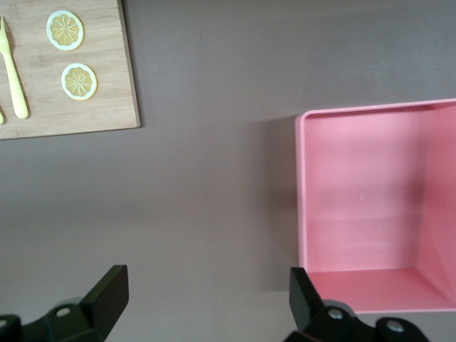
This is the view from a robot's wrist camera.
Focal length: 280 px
Q1. What's the range from the camera to the wooden board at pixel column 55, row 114? Measure in inches.
A1. 18.4 inches

Q2. I need to line up with the wooden board. How far sideways? Measure in inches.
A2. left: 11.2 inches

